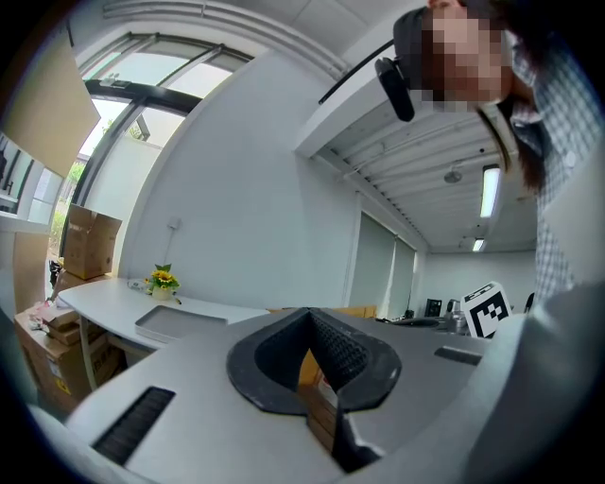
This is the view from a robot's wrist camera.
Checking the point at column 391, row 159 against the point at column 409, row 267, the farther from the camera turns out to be the point at column 409, row 267.
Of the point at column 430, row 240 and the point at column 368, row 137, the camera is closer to the point at column 368, row 137.
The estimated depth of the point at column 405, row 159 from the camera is 1.45 m.
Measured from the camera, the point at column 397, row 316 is 3.20 m away.
